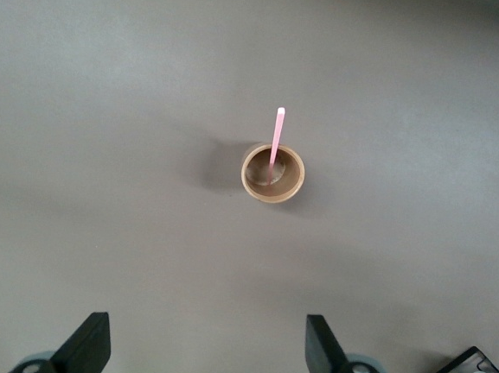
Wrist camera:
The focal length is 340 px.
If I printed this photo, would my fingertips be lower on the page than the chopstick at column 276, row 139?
Yes.
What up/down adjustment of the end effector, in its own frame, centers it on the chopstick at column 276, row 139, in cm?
The gripper should go 11 centimeters up.
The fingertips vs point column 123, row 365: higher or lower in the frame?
In the frame, the fingertips appear higher than point column 123, row 365.
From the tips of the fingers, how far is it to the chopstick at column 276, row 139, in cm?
The gap is 28 centimeters.
